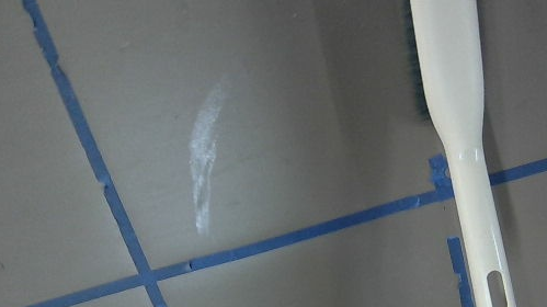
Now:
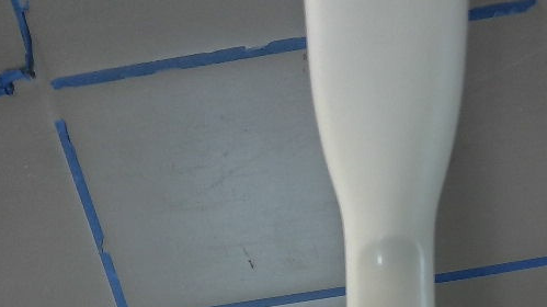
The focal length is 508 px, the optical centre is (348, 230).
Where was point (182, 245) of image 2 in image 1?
out of view
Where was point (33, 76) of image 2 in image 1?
out of view
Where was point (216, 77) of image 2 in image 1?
out of view
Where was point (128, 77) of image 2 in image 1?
out of view
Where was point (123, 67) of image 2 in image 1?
out of view
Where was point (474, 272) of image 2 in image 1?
[289, 238]
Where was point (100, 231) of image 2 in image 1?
out of view
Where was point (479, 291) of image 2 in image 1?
[302, 262]
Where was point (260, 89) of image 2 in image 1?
out of view
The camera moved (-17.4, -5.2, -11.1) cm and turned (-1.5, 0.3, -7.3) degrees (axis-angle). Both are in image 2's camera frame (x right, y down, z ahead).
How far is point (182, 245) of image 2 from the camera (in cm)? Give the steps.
Match in image 1: out of view, so can't triangulate
Depth ≈ 49.4 cm
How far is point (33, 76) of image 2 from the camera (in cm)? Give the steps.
Match in image 1: out of view, so can't triangulate
Depth ≈ 43.7 cm
